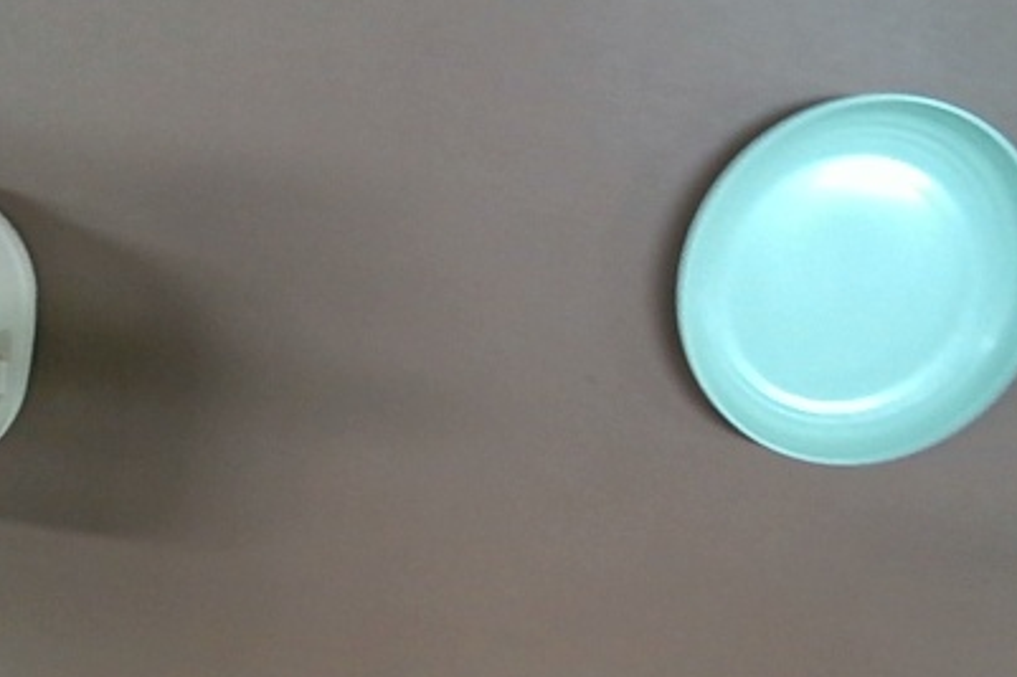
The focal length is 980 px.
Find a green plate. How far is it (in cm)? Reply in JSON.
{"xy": [866, 282], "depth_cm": 53.1}
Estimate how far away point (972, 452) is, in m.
0.574
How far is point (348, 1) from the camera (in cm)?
48.7
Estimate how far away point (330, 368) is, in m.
0.552
